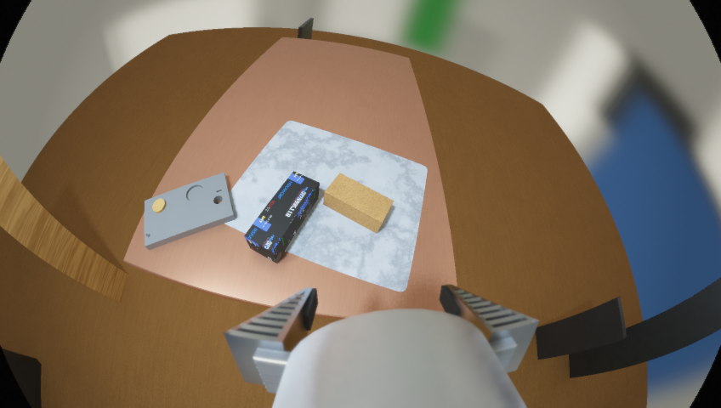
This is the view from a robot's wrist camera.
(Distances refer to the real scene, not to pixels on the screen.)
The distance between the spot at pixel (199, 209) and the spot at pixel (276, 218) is 167 mm.
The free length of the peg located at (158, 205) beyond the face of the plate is 6 mm.
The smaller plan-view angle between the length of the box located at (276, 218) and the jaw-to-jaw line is 68°.
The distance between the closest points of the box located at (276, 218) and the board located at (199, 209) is 59 mm.
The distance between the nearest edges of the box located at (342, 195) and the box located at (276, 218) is 15 mm.
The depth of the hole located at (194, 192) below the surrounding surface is 6 mm.
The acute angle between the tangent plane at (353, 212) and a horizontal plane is 89°.
